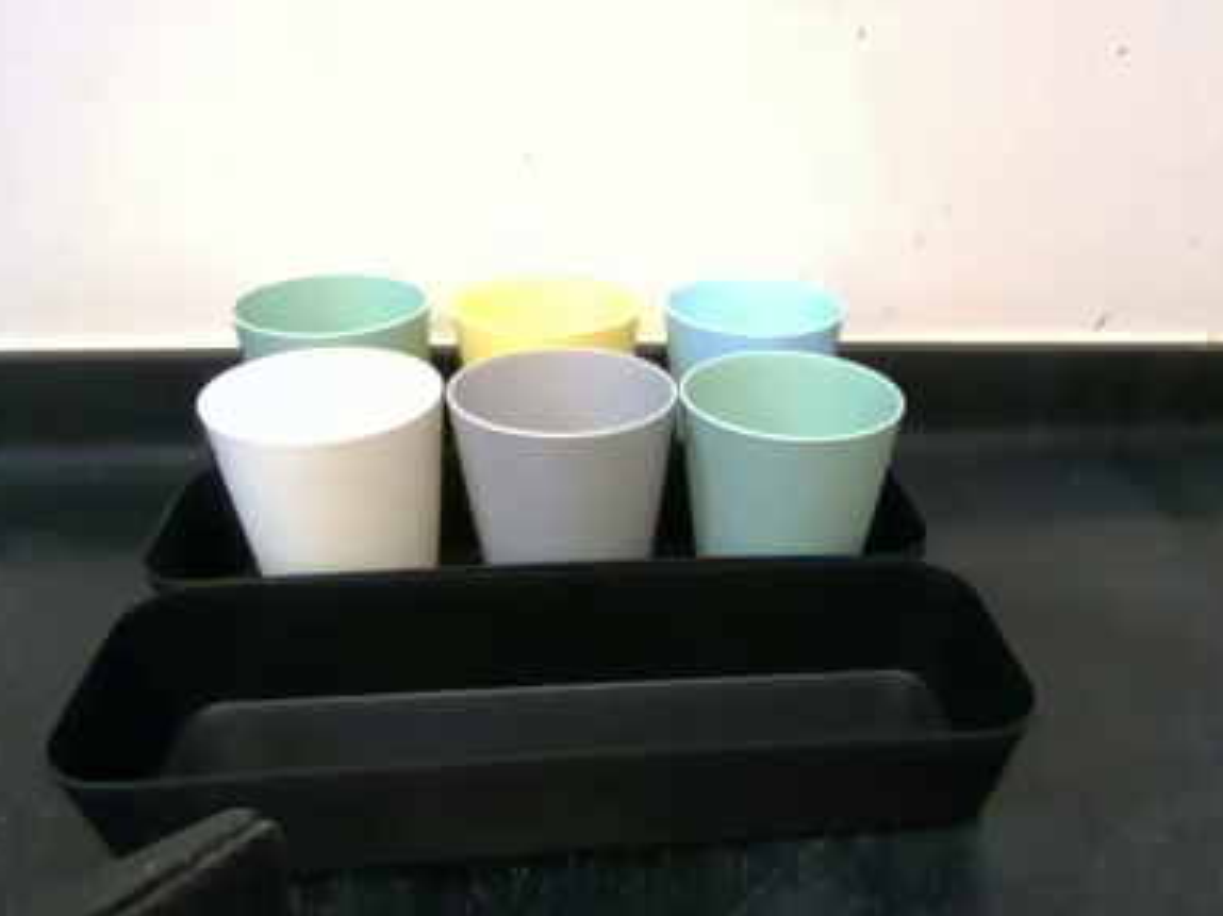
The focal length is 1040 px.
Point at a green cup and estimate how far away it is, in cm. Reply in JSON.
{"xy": [793, 394], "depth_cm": 40.6}
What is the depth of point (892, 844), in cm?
31.2
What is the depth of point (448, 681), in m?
0.349
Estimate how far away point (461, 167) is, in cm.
46.0
